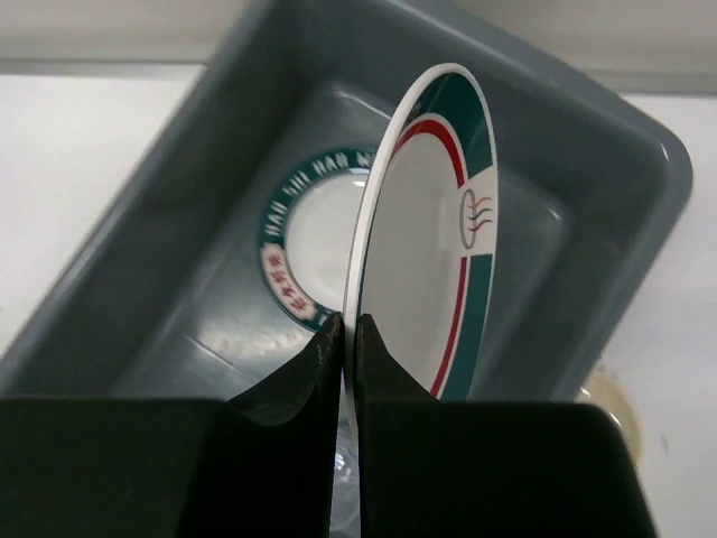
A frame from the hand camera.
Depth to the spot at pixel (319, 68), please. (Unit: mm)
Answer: Roughly 456 millimeters
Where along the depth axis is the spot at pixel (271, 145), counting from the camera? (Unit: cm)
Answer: Roughly 47.2 centimeters
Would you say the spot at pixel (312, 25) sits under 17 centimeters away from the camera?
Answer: No
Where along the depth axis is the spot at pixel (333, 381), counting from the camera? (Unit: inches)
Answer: Roughly 4.0 inches
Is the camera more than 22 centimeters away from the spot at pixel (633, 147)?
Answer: Yes
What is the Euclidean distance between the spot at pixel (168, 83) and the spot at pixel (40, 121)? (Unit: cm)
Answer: Roughly 15.8 centimeters
